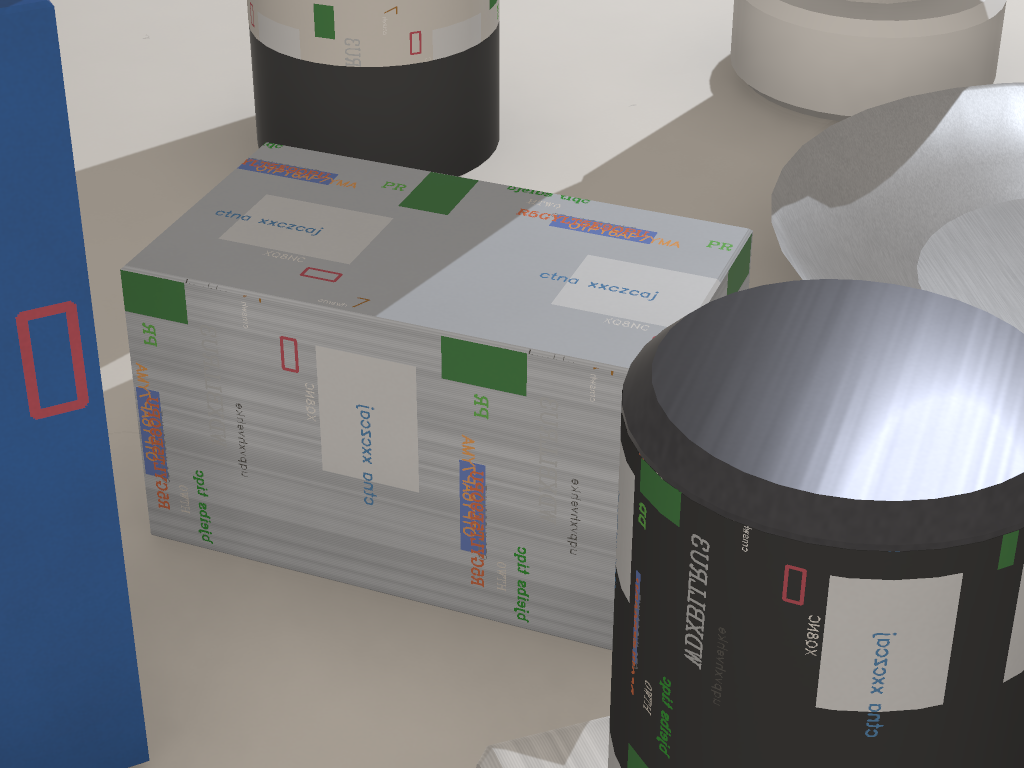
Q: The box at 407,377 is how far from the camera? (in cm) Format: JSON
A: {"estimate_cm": 40.2}
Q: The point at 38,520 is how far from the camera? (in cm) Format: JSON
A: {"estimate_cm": 35.1}
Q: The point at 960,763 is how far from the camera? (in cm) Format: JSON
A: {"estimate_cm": 27.9}
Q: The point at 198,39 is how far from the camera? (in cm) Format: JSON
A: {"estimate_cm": 69.7}
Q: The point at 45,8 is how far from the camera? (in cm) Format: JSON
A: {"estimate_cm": 30.7}
